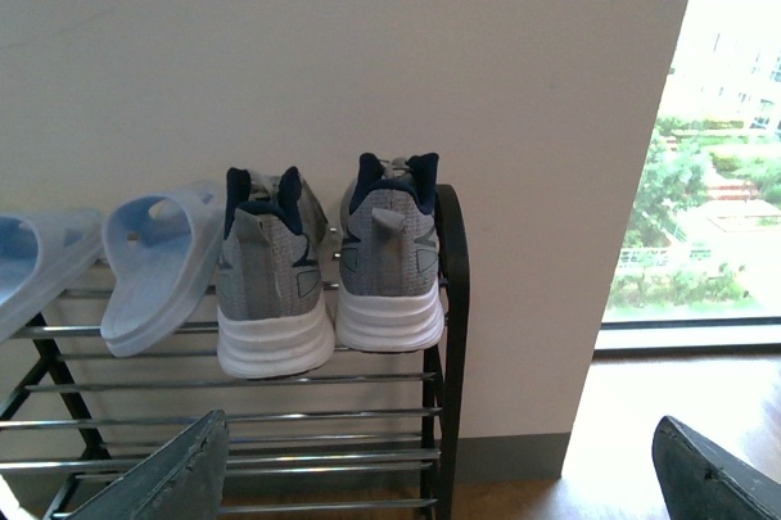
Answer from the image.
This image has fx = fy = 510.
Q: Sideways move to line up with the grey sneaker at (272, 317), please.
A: Left: 9.4cm
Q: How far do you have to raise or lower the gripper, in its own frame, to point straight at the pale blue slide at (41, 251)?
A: Down: 8.7cm
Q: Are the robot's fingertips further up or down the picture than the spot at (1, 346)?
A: Down
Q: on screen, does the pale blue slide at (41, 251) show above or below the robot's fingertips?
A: Above
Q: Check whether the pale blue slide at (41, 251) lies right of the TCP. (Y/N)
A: N
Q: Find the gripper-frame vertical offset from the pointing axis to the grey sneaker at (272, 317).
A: Down: 10.5cm
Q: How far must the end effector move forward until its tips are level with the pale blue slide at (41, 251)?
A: Around 29.3cm
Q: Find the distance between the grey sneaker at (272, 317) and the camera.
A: Around 34.3cm
